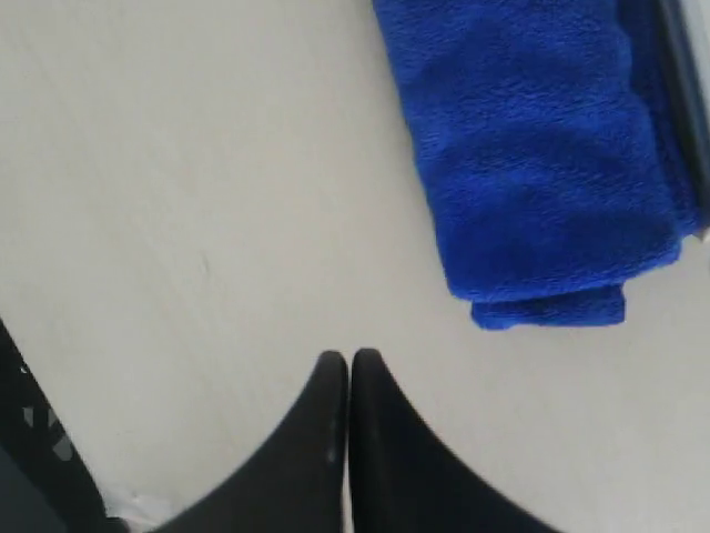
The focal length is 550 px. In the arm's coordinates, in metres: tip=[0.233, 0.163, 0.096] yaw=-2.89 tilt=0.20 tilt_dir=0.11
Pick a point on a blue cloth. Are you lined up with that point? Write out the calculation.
Blue cloth: pixel (534, 156)
Going straight down, the gripper lands at: (400, 244)
Offset right in the picture ≈ 0.041 m
Offset up in the picture ≈ 0.043 m
Picture right, in the arm's axes = (cos(yaw), sin(yaw)) = (cos(-2.89), sin(-2.89)) = (-0.969, -0.249)
Picture up, in the arm's axes = (-sin(yaw), cos(yaw)) = (0.249, -0.969)
Move = offset right * picture right + offset up * picture up = 0.041 * (-0.969, -0.249) + 0.043 * (0.249, -0.969) = (-0.029, -0.052) m
New position = tip + move = (0.233, 0.163) + (-0.029, -0.052) = (0.204, 0.111) m
Distance to move = sqrt((-0.029)^2 + (-0.052)^2) = 0.060 m
Lined up (within 0.02 m)? 0.060 >= 0.02, so no
